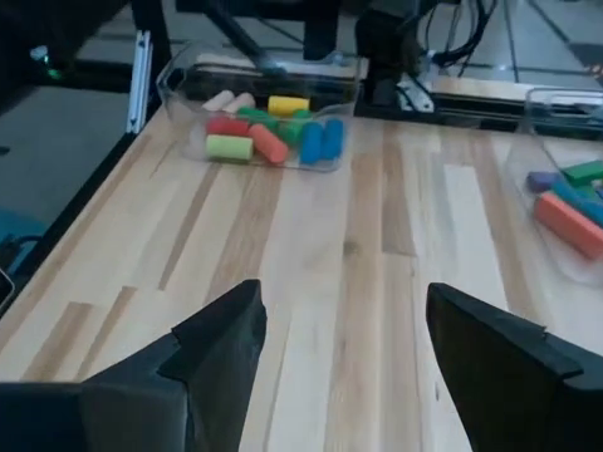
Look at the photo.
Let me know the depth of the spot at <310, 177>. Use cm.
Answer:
About 55.3 centimeters
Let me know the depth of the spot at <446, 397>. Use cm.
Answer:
About 34.7 centimeters
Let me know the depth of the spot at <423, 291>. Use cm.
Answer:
About 42.6 centimeters
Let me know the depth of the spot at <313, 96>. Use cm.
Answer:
About 66.1 centimeters
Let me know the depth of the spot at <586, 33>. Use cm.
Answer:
About 337.3 centimeters
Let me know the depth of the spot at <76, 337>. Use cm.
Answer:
About 38.1 centimeters
